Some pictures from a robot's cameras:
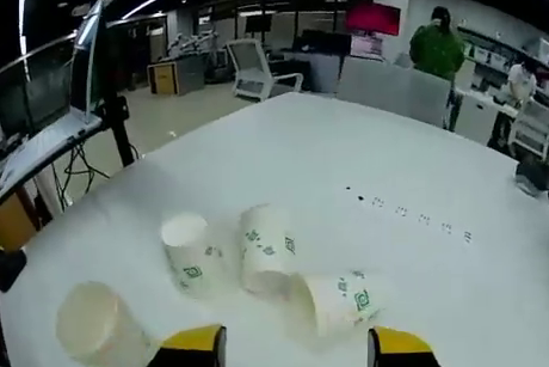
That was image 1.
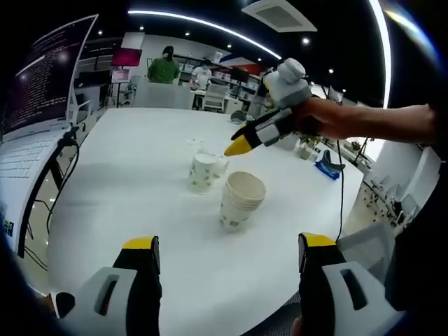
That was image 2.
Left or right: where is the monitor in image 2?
left

